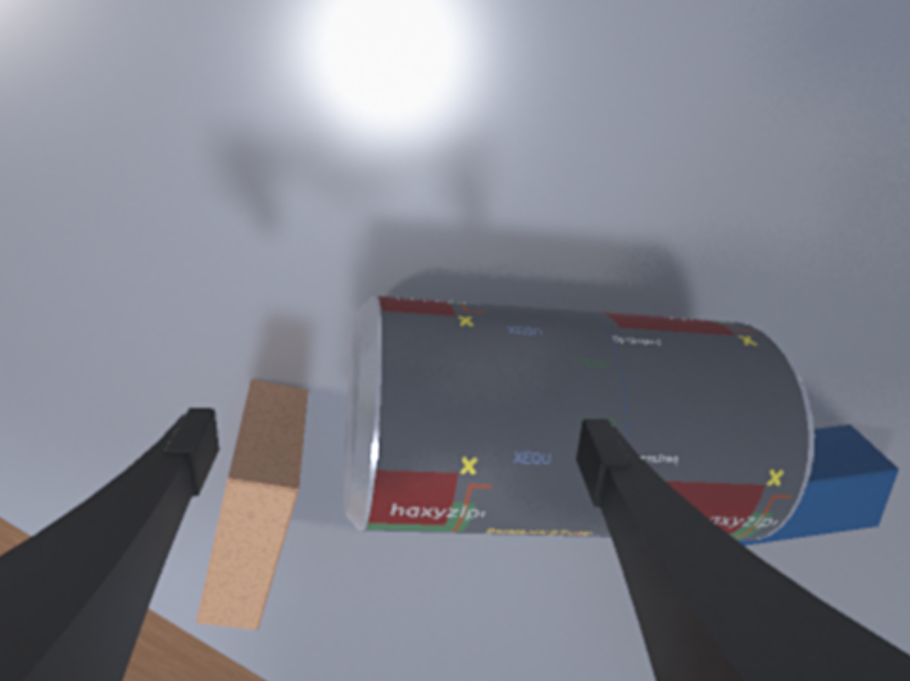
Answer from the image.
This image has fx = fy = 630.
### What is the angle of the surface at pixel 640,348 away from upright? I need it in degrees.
15

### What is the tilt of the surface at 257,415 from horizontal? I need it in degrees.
90

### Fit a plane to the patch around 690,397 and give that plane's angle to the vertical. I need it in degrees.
39

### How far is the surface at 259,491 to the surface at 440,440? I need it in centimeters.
5.7

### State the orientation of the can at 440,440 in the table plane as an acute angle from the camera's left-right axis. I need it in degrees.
9

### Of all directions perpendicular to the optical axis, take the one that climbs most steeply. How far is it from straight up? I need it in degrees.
57

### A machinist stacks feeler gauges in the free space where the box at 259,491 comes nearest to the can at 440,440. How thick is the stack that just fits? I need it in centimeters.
1.3

